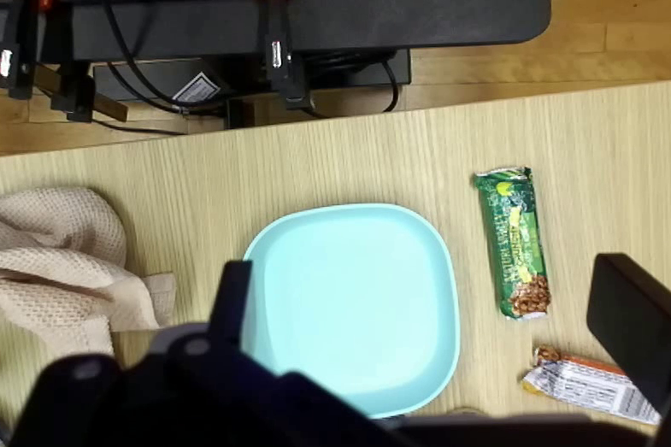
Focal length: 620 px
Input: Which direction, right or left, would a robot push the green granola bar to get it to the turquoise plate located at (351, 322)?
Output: left
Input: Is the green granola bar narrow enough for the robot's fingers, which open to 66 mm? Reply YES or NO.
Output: YES
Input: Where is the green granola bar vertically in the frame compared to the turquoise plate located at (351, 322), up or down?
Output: up
